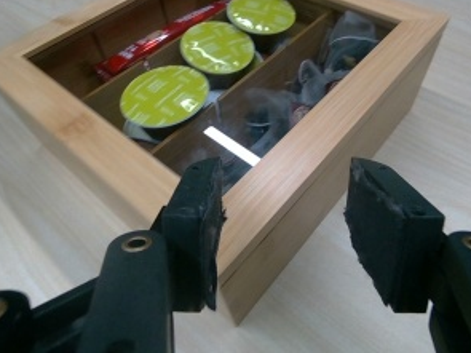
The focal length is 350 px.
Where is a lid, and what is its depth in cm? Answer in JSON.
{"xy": [165, 93], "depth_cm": 20.6}
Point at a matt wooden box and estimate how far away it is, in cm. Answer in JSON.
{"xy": [281, 197], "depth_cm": 15.5}
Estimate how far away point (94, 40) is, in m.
0.277
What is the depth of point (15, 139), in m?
0.306
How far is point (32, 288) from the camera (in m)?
0.224
